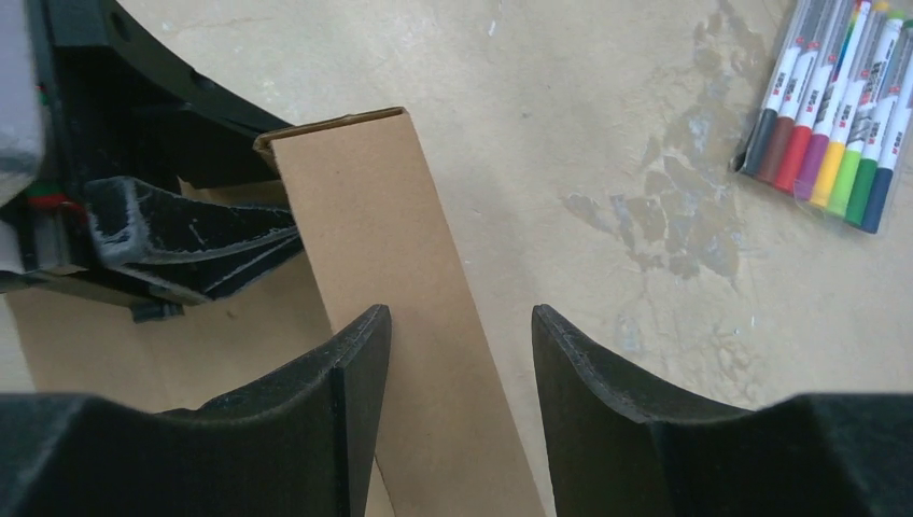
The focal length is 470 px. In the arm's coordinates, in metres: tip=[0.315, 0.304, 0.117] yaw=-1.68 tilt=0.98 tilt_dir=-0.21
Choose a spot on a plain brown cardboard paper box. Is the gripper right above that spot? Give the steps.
Plain brown cardboard paper box: at (159, 366)
Going straight down, the gripper lands at: (455, 312)
Error right in the image ~ -0.138 m
Error up in the image ~ -0.029 m
Image right, in the arm's axes = (cos(yaw), sin(yaw)) = (cos(-1.68), sin(-1.68)) = (-0.109, -0.994)
Image up, in the arm's axes = (-sin(yaw), cos(yaw)) = (0.994, -0.109)
Move = error right * image right + error up * image up = -0.138 * (-0.109, -0.994) + (-0.029) * (0.994, -0.109) = (-0.014, 0.140) m
New position = tip + move = (0.315, 0.304) + (-0.014, 0.140) = (0.301, 0.444) m
Length of the move = sqrt((-0.014)**2 + 0.140**2) = 0.141 m
Lined up (within 0.02 m)? 0.141 >= 0.02, so no
